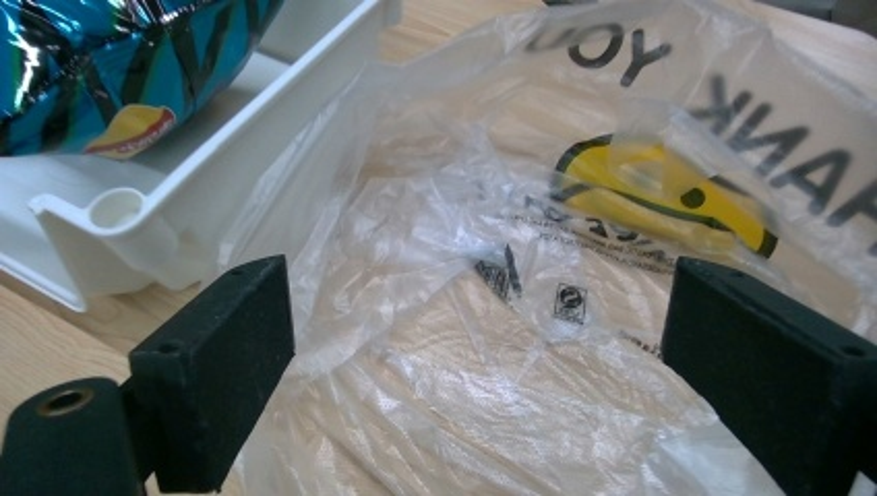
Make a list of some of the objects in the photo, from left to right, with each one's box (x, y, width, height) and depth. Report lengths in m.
1. white plastic bin: [0, 0, 401, 310]; 0.147 m
2. blue snack bag: [0, 0, 281, 159]; 0.175 m
3. clear plastic bag: [217, 0, 660, 494]; 0.235 m

